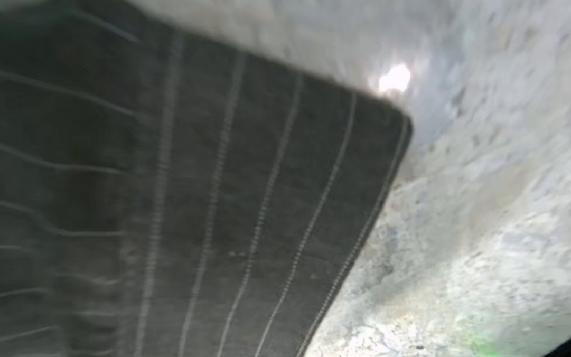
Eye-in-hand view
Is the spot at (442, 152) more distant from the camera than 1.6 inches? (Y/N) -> Y
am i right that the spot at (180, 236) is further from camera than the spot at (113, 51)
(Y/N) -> Y
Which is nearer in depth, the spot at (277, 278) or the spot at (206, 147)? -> spot at (206, 147)
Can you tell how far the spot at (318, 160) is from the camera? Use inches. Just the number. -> 3.3
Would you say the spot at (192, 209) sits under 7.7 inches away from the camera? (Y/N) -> Y
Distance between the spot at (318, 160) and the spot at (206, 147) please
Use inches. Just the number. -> 1.0
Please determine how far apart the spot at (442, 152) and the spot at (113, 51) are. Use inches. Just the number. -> 2.8
